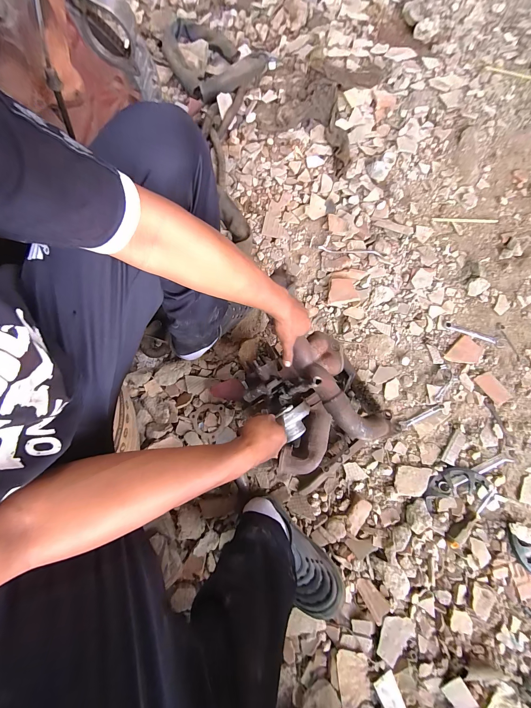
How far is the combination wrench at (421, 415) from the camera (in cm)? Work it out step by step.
Edges: (399, 426), (443, 407)
True size parallel to the image plane ≈ 12.1 cm
Size in the image = sqrt((443 - 399)^2 + (426 - 407)^2) = 48 px
Focal length ≈ 280 px
Depth = focal length * true size / size in the image = 280 * 12.1 / 48 = 70.6 cm
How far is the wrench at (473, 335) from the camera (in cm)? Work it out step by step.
Edges: (443, 326), (503, 343)
True size parallel to the image plane ≈ 17.1 cm
Size in the image = sqrt((503 - 443)^2 + (343 - 326)^2) = 62 px
Depth = focal length * true size / size in the image = 280 * 17.1 / 62 = 77.2 cm
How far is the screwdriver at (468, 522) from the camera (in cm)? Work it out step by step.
Edges: (491, 487), (451, 547)
True size parallel to the image plane ≈ 16.6 cm
Size in the image = sqrt((491 - 451)^2 + (547 - 487)^2) = 72 px
Depth = focal length * true size / size in the image = 280 * 16.6 / 72 = 64.6 cm
